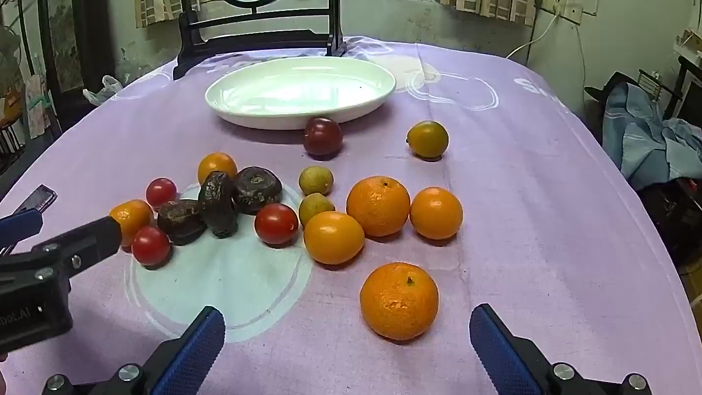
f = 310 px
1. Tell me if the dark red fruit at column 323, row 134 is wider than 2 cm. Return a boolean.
True
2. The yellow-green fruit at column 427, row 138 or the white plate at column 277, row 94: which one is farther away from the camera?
The white plate
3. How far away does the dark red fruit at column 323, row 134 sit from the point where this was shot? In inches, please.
11.0 in
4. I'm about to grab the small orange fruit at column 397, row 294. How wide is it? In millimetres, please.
43 mm
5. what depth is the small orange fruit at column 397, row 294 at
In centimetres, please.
15.2 cm
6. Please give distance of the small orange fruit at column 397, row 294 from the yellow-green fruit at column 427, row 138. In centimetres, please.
18.3 cm
